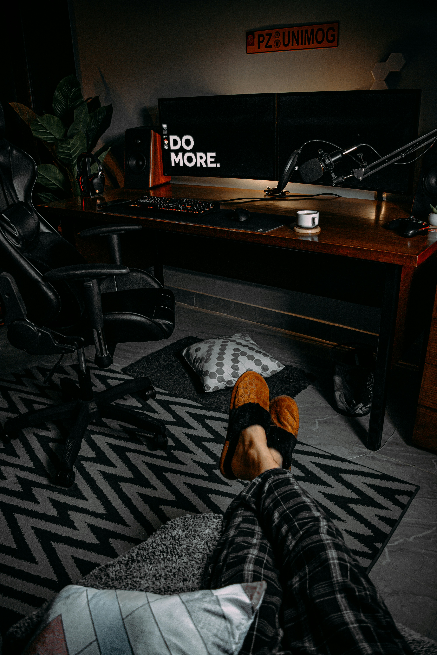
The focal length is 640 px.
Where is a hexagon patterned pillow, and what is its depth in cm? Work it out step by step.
Location: (228, 361)
Endpoints: (187, 361), (283, 365)
Apparent size = √((283 - 187)² + (365 - 361)²) = 96 px
Physical size ≈ 40.2 cm
Depth = focal length · physical size / apparent size = 640 · 40.2 / 96 = 268.0 cm
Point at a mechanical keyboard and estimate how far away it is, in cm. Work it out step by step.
Location: (175, 204)
Endpoints: (130, 202), (219, 207)
Apparent size = √((219 - 130)² + (207 - 202)²) = 89 px
Physical size ≈ 35.8 cm
Depth = focal length · physical size / apparent size = 640 · 35.8 / 89 = 257.4 cm
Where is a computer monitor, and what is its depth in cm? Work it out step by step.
Location: (349, 131)
Endpoints: (278, 122), (416, 137)
Apparent size = √((416 - 278)² + (137 - 122)²) = 139 px
Physical size ≈ 52.5 cm
Depth = focal length · physical size / apparent size = 640 · 52.5 / 139 = 241.7 cm
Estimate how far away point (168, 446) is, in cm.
228.6
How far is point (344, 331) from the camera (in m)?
2.915
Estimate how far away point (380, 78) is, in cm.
249.6
